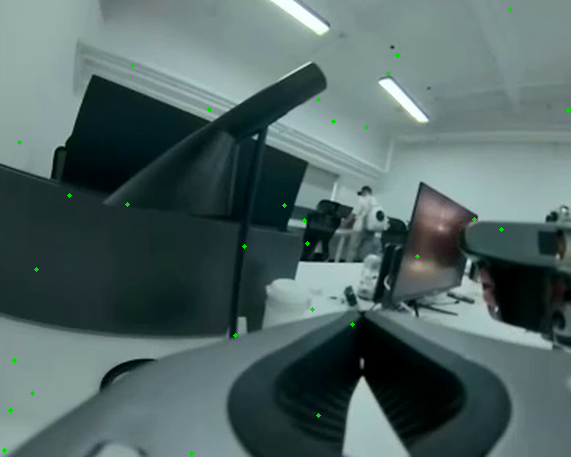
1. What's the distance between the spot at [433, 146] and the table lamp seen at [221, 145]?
approx. 15.6 feet
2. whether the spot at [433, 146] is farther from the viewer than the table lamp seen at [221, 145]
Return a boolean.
true
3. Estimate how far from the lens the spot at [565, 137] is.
approx. 5.5 feet
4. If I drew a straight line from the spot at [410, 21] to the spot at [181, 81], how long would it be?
approx. 9.2 feet
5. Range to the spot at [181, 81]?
approx. 8.0 feet
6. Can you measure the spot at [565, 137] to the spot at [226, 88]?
approx. 16.6 feet
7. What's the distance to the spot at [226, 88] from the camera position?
approx. 9.8 feet
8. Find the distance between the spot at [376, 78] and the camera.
approx. 10.5 feet
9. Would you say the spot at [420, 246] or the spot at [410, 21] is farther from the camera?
the spot at [410, 21]
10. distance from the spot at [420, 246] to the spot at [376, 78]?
approx. 12.4 feet
